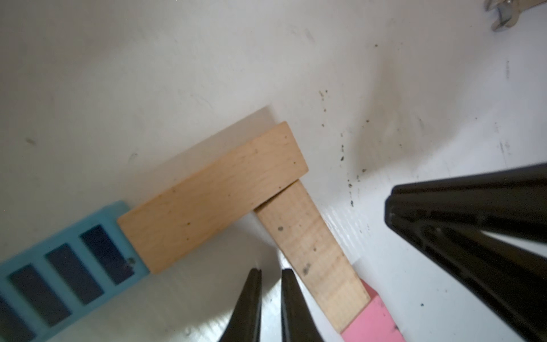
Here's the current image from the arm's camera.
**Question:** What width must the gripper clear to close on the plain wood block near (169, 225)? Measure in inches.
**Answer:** 0.9

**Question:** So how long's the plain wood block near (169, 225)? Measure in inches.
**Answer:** 2.9

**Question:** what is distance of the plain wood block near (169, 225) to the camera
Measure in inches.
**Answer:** 2.8

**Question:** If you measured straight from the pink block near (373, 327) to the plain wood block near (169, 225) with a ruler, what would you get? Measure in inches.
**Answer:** 4.5

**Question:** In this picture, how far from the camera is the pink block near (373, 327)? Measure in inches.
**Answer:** 4.0

